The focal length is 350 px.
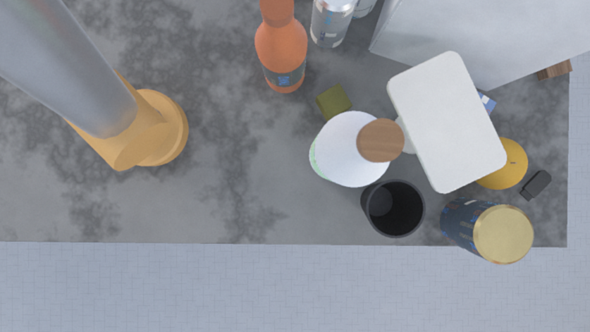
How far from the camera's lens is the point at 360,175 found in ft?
1.06

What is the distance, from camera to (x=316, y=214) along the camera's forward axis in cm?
53.9

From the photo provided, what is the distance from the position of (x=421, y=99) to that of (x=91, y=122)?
351 mm

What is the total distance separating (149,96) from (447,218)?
46.1 cm

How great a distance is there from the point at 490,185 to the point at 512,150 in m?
0.05

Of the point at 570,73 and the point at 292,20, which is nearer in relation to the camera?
the point at 292,20

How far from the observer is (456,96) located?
412mm

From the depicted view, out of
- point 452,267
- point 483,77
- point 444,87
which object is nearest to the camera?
point 444,87

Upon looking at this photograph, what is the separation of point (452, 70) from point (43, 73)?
39.6 centimetres

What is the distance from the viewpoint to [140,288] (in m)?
1.34

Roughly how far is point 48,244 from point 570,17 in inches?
63.84

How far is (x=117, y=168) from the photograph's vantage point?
0.42 metres

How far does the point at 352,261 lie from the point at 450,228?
2.902 ft

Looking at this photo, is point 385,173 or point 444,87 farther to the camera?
point 385,173

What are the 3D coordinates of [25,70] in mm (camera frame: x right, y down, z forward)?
(-173, -61, 227)

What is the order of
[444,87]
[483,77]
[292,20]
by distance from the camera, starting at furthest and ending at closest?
[483,77] → [444,87] → [292,20]

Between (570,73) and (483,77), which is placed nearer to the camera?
(483,77)

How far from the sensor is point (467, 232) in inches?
17.57

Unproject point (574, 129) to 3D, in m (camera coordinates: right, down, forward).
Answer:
(1.053, -0.137, 1.336)

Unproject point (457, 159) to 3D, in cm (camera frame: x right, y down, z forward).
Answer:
(18.8, -0.7, 41.2)

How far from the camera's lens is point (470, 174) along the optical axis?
412 millimetres

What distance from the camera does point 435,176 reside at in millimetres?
412

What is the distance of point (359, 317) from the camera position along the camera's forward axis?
133.6cm
